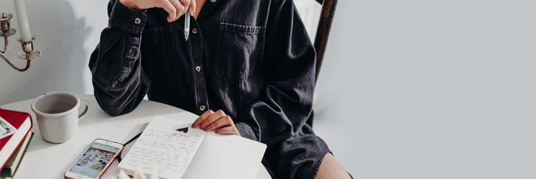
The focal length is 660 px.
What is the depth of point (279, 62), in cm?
152.9
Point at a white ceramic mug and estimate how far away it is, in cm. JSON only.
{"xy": [58, 115], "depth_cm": 118.6}
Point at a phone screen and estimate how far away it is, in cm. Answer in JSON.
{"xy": [94, 159], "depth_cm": 118.9}
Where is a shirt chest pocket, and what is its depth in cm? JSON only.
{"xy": [238, 51], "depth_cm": 144.8}
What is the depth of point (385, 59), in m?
1.766
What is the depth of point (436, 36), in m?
1.583
